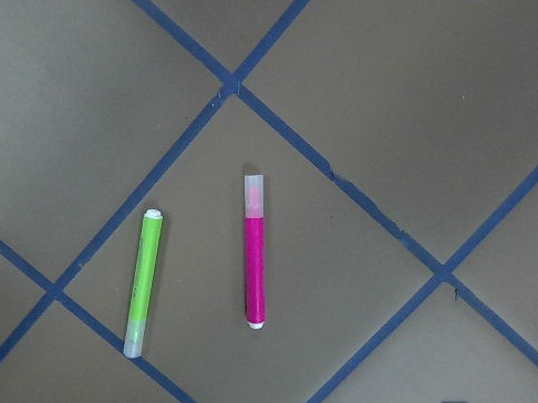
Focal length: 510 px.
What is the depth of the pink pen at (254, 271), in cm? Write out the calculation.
Physical size: about 13.0 cm
Opposite edges: (254, 175), (255, 328)
Size in pixels = sqrt((255 - 254)^2 + (328 - 175)^2) = 153 px
Distance = focal length * physical size / size in pixels = 510 * 13.0 / 153 = 43.3 cm
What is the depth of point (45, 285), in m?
0.455
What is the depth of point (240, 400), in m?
0.465
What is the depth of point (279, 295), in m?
0.447
